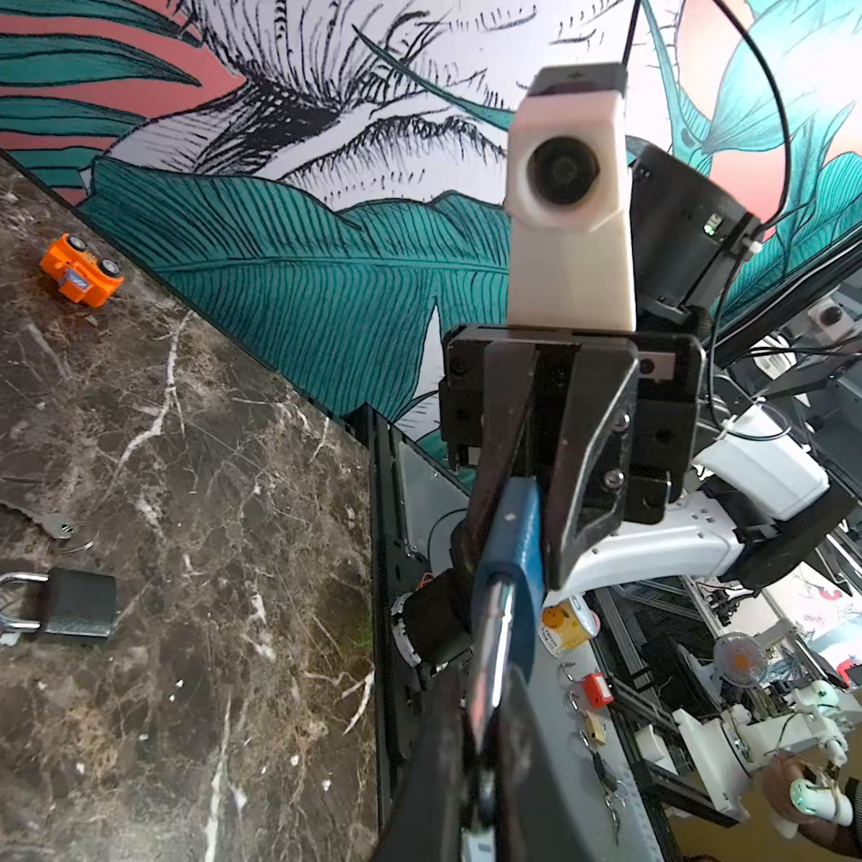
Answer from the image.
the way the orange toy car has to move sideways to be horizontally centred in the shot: right.
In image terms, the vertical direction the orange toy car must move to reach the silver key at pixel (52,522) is down.
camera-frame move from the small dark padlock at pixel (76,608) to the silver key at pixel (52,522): 0.031 m to the left, 0.034 m up and 0.022 m forward
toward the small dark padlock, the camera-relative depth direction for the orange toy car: closer
